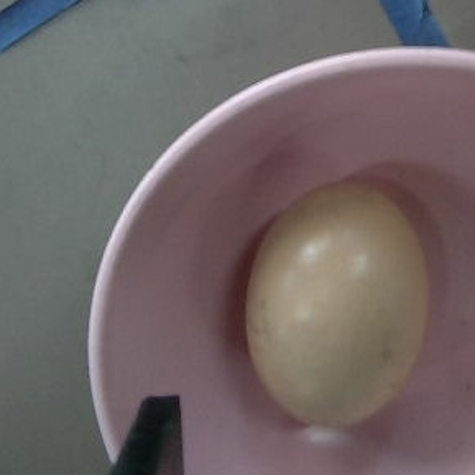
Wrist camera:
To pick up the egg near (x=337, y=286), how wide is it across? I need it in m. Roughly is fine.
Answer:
0.04 metres.
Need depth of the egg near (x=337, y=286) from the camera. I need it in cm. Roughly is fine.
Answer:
17 centimetres.
